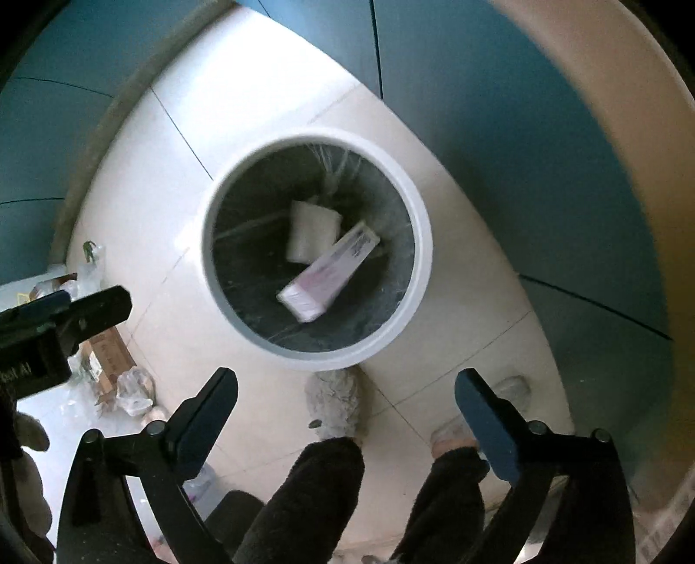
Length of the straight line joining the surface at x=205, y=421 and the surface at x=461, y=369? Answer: 465 millimeters
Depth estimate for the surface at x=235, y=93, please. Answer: 410 millimeters
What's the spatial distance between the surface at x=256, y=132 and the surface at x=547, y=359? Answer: 721 millimeters
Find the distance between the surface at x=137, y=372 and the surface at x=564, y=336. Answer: 1043 millimeters
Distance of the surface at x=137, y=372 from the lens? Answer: 618 millimeters
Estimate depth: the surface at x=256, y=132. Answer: 426 millimeters
